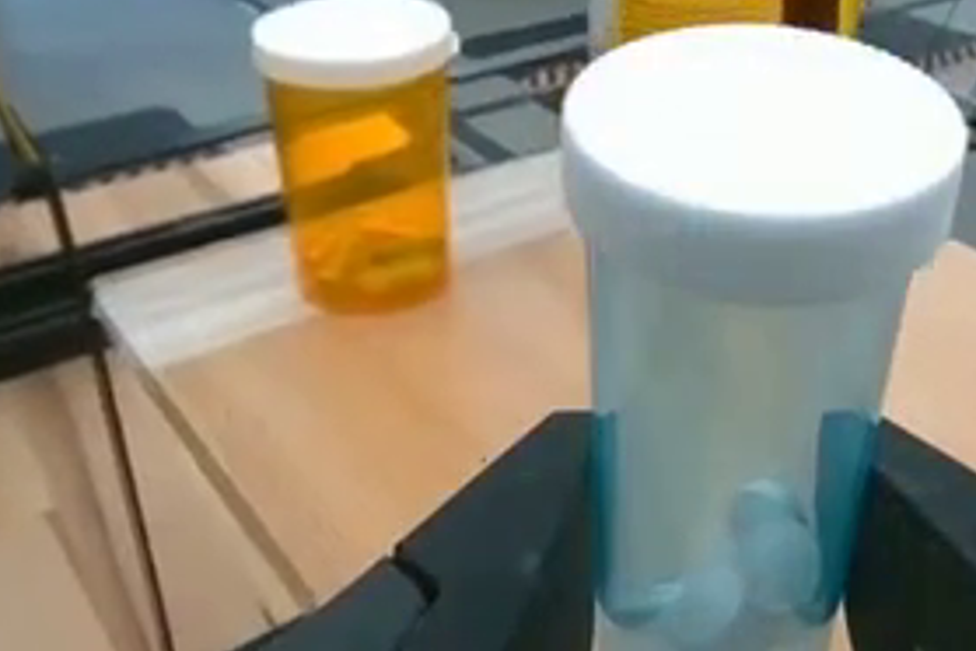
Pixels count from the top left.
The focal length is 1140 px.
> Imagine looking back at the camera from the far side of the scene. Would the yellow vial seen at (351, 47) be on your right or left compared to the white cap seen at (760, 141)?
Right.
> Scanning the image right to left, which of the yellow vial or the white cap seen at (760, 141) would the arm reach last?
The yellow vial.
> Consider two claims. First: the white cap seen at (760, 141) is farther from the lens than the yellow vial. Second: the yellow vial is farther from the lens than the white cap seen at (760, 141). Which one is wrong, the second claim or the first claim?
The first claim.
